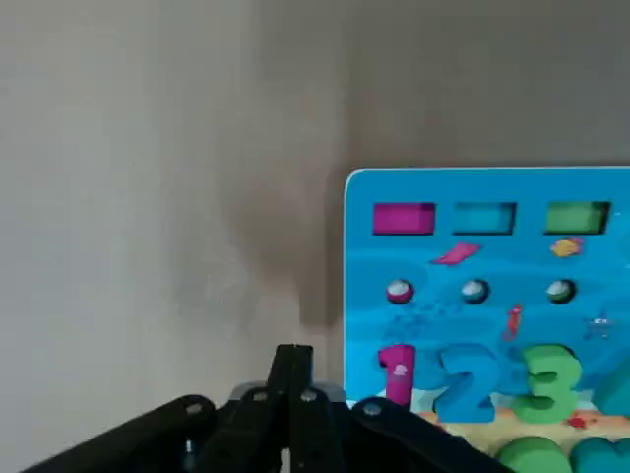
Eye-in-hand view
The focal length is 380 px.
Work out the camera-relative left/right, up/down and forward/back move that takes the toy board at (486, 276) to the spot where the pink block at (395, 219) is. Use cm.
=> left 4.1 cm, up 2.4 cm, back 0.7 cm
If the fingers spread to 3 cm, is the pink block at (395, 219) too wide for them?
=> no
